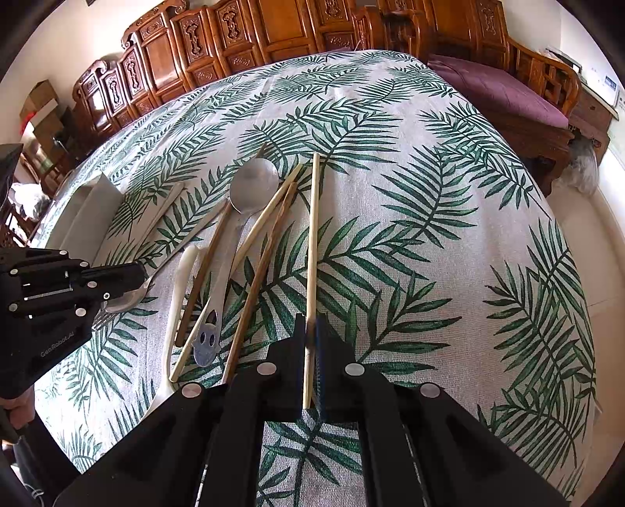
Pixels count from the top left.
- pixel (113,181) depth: 12.1 inches.
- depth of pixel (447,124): 7.9 inches.
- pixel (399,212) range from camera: 6.1 inches.
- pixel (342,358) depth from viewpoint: 3.5 inches.
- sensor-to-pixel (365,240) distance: 5.9 inches.
